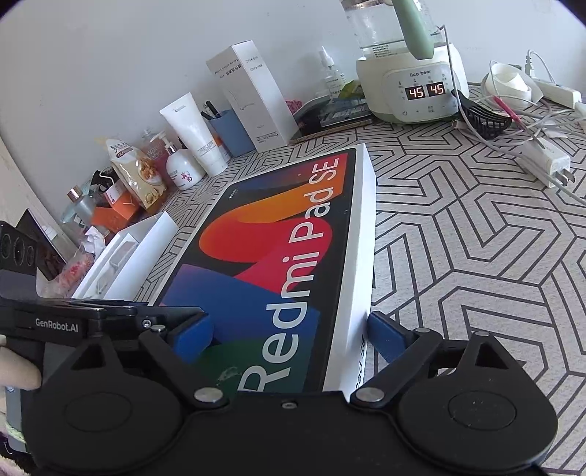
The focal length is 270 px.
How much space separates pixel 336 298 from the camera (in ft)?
0.41

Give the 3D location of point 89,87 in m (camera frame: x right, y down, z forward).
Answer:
(-0.600, -0.503, 0.536)

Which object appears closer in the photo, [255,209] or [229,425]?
[229,425]

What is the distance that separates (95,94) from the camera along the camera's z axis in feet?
1.82

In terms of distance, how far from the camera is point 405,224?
0.694 ft

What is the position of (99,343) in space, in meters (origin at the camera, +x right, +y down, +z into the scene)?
(-0.064, 0.030, 0.073)

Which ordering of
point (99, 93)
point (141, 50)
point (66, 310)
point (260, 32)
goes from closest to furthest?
point (66, 310), point (260, 32), point (141, 50), point (99, 93)

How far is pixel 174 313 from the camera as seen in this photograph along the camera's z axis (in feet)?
0.45

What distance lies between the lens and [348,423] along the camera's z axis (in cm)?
4.8

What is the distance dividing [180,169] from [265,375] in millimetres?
554

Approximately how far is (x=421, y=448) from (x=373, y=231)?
152 mm

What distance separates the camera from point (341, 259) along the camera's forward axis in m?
0.14

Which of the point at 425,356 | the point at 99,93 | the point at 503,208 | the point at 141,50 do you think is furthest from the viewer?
the point at 99,93

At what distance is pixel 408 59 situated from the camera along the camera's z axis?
254mm

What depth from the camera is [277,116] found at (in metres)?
0.46

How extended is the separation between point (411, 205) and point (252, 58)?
39.7cm

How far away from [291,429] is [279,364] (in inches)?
2.64

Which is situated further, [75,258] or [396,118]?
[75,258]

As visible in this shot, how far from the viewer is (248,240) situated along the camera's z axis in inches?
7.81

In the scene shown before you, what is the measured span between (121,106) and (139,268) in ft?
1.84

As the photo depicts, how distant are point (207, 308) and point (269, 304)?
4.7 cm

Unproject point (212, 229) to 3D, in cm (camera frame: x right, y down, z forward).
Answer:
(-6.8, -2.3, 23.8)

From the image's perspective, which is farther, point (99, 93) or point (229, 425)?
point (99, 93)
